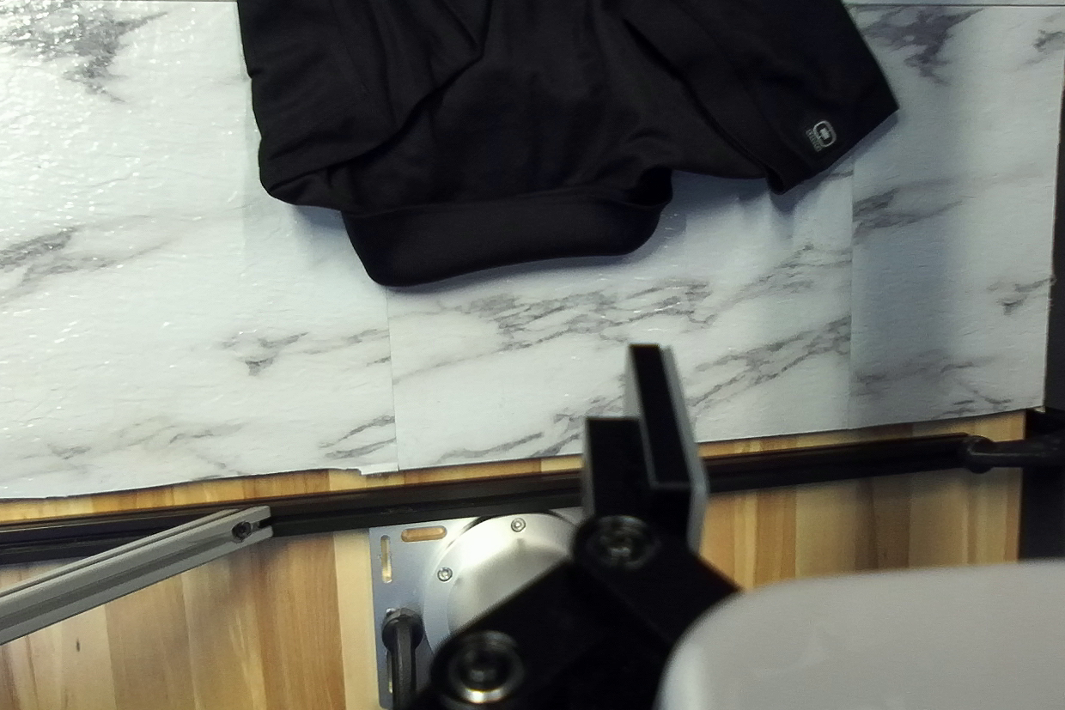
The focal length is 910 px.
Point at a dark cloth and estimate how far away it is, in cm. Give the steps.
Position in the image: (524, 51)
Endpoints: (252, 91), (888, 91)
Apparent size = 888 − 252 = 636 px
Physical size ≈ 38.3 cm
Depth = focal length × physical size / apparent size = 910 × 38.3 / 636 = 54.8 cm
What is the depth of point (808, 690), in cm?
6.8
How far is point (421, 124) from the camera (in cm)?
50.9
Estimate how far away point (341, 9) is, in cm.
50.0
